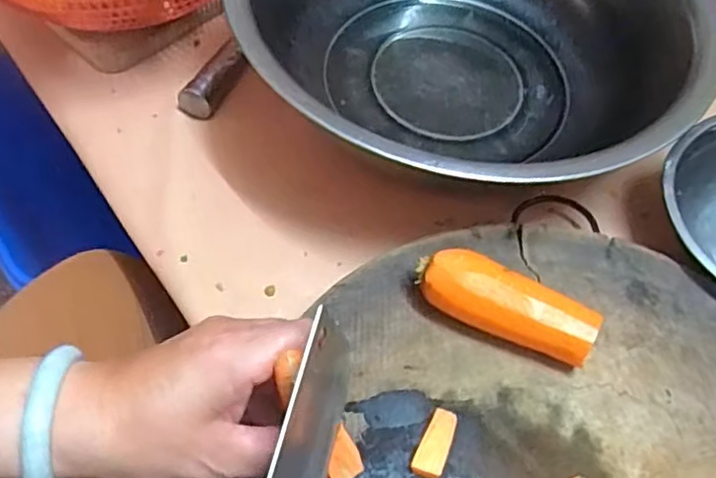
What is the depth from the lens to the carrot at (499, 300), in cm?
39.2
